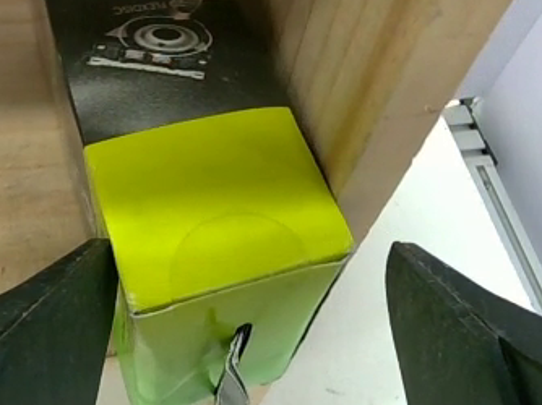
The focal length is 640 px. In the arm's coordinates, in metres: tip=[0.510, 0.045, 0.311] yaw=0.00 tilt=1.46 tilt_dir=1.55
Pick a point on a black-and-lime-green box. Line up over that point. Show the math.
Black-and-lime-green box: at (203, 187)
Spot straight below the gripper: (240, 245)
Error right in the picture ≈ -0.010 m
Error up in the picture ≈ 0.010 m
Picture right, in the arm's axes = (cos(yaw), sin(yaw)) = (cos(0.00), sin(0.00)) = (1.000, 0.000)
Picture up, in the arm's axes = (-sin(yaw), cos(yaw)) = (0.000, 1.000)
Move = error right · picture right + error up · picture up = -0.010 · (1.000, 0.000) + 0.010 · (0.000, 1.000) = (-0.010, 0.010) m
Goal = tip + move = (0.510, 0.045) + (-0.010, 0.010) = (0.500, 0.055) m
Length of the move = √((-0.010)² + 0.010²) = 0.014 m
Lined up before moving (within 0.02 m)? 0.014 < 0.02, so yes
